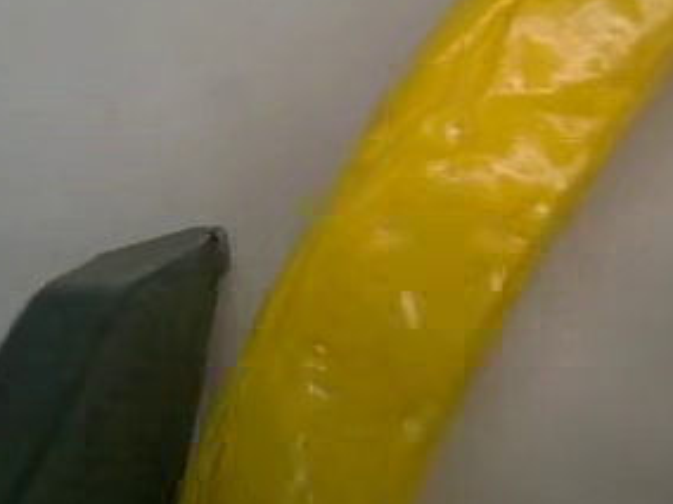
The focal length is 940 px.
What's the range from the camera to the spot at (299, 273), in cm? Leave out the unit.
7.9
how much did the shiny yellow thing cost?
can't tell from a photo
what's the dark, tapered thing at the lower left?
it looks like one of the gripper's fingers.
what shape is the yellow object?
it's a long strip with a slight curve to it.
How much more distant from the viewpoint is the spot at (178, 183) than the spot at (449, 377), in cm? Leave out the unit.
3.2
